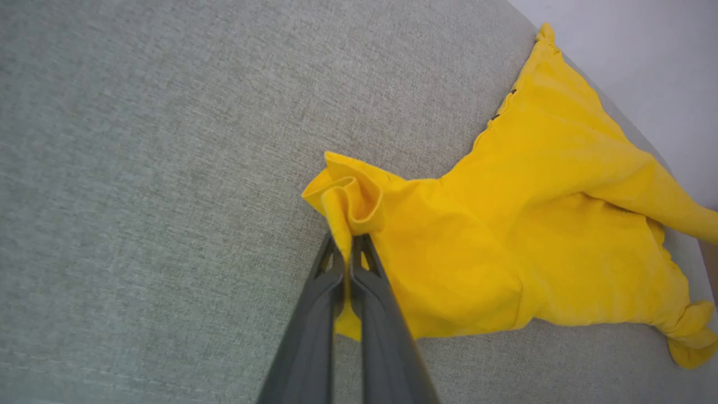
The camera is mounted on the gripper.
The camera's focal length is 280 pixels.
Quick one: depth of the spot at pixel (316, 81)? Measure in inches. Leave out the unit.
5.8
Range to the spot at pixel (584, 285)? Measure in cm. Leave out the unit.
19.9
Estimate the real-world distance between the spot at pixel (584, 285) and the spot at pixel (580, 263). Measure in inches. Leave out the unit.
0.6
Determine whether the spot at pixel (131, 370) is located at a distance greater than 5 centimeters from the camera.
Yes
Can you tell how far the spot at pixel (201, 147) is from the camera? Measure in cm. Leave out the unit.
12.1
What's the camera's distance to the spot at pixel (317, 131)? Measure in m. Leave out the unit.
0.143
